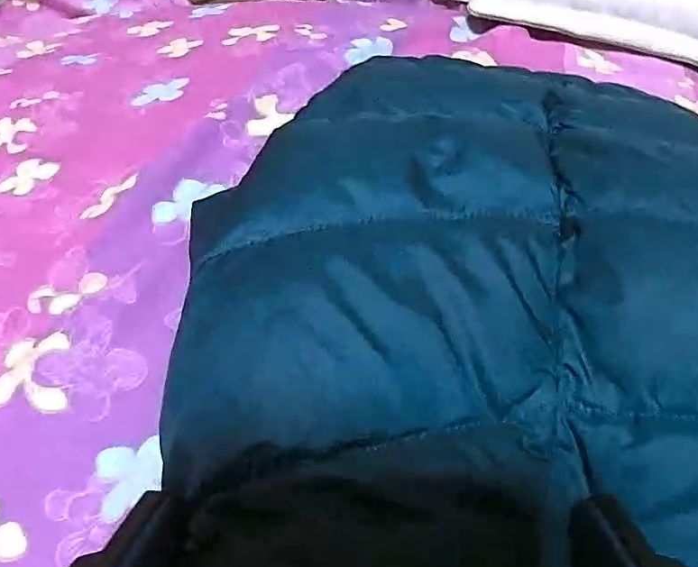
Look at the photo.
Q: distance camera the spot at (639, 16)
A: I'd estimate 16 inches.
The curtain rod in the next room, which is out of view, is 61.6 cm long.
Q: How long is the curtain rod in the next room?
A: The curtain rod is 61.6 cm long.
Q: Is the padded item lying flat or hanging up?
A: Lying flat
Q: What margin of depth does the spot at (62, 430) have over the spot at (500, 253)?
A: It's 2 inches farther away.
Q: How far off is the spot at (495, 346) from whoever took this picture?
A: About 4 inches from the camera.
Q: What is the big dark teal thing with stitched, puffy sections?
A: It looks like a quilted puffer garment, such as a padded jacket or vest.
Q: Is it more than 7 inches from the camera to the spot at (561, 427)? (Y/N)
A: N
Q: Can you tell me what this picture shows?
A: A dark teal quilted puffer garment lies on a pink and purple flower-patterned cloth, with something white at the top right and dark gripper tips at the bottom edge.
